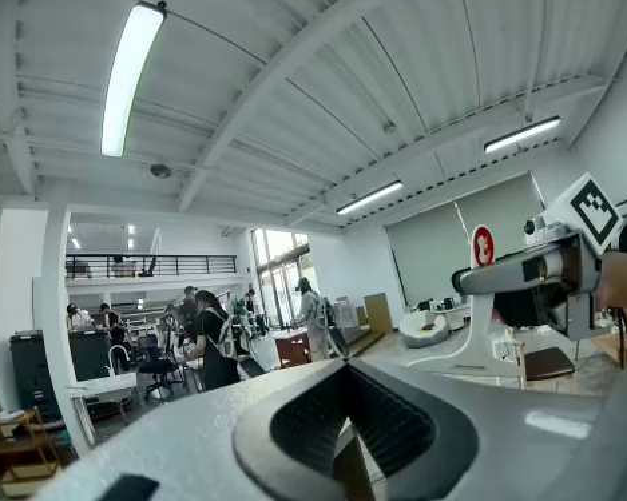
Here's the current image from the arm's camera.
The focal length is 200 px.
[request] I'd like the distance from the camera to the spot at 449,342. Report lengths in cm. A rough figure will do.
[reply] I'd estimate 265 cm.
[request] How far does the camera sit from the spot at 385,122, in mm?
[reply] Somewhere near 1954 mm.
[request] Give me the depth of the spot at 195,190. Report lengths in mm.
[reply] Approximately 2229 mm.
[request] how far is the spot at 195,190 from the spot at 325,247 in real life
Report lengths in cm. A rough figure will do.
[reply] Best guess: 394 cm.
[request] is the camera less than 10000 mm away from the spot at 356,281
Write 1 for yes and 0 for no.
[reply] 1
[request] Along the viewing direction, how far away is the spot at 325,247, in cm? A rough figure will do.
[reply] About 571 cm.
